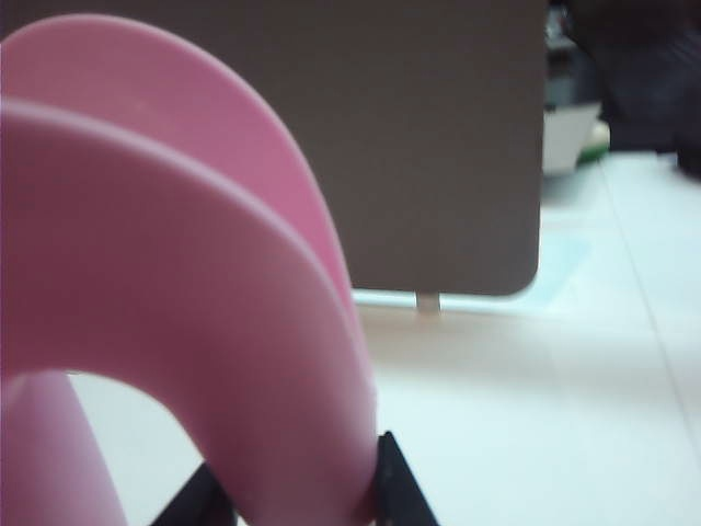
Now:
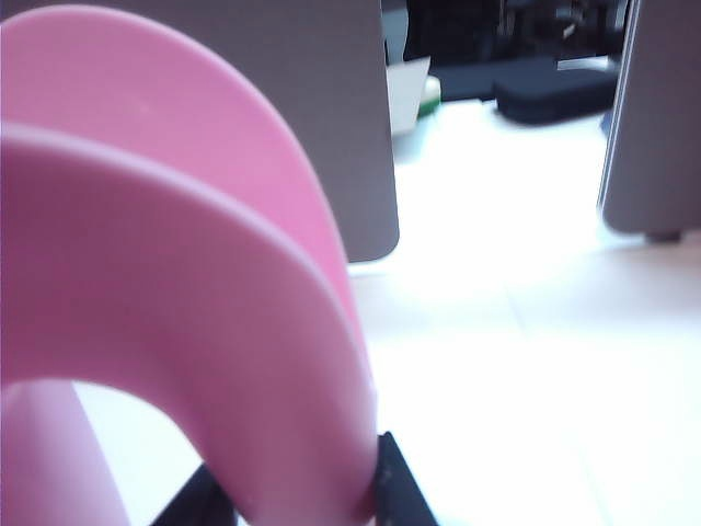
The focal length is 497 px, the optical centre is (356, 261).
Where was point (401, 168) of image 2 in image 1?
[551, 212]
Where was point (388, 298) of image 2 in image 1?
[512, 341]
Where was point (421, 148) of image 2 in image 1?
[577, 194]
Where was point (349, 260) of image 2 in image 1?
[474, 292]
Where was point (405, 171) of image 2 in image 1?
[556, 216]
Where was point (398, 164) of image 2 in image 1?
[547, 208]
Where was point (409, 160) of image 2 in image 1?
[562, 206]
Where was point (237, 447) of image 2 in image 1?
moved
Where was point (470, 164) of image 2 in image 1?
[636, 216]
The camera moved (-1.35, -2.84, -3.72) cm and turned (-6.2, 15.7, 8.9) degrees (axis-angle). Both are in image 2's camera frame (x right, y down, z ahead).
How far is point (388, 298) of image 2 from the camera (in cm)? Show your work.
Same point in image 1: (512, 341)
Lens distortion: small
Corrected for the turn = (512, 341) rotated by (6.2, -15.7, -8.9) degrees = (376, 271)
Disparity in y = 271 - 298 = -27 px
Pixels from centre = 271 - 261 = 10 px
Depth = (focal length * move down - pixels from centre * move ahead) / disparity = (497 * (-2.84) - 10 * (-3.72)) / (-27) = (-1411.48 - (-37.2)) / (-27) = -1374.28 / (-27) = 50.9 cm
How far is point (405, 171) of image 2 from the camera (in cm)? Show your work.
Same point in image 1: (556, 216)
Lens distortion: small
Corrected for the turn = (556, 216) rotated by (6.2, -15.7, -8.9) degrees = (400, 147)
Disparity in y = 147 - 171 = -24 px
Pixels from centre = 147 - 261 = -114 px
Depth = (focal length * move down - pixels from centre * move ahead) / disparity = (497 * (-2.84) - (-114) * (-3.72)) / (-24) = (-1411.48 - 424.08) / (-24) = -1835.56 / (-24) = 76.5 cm
